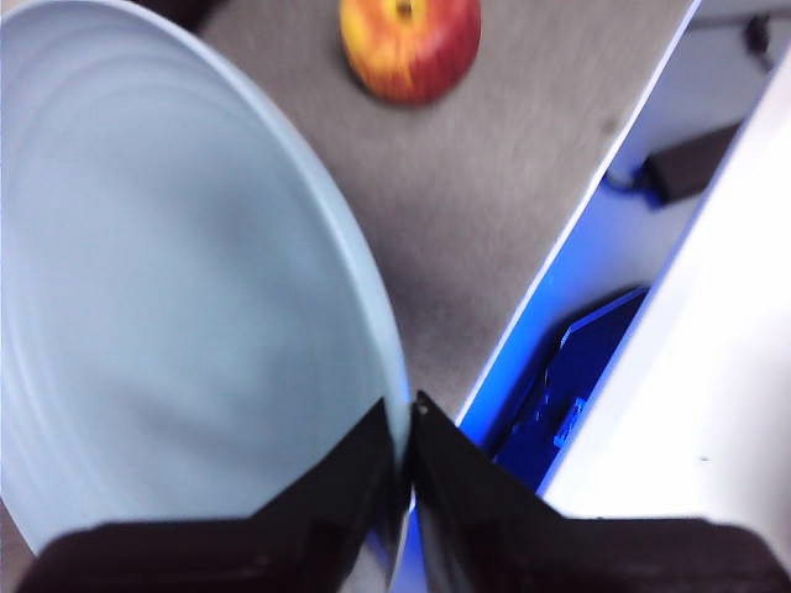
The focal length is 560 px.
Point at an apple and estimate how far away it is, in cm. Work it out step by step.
Pixel: (410, 48)
Endpoints: (346, 51), (476, 51)
Apparent size = 476 - 346 = 130 px
Real size ≈ 6.6 cm
Distance = focal length × real size / apparent size = 560 × 6.6 / 130 = 28.4 cm
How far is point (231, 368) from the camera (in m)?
0.178
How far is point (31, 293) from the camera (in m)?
0.201
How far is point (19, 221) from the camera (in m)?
0.191
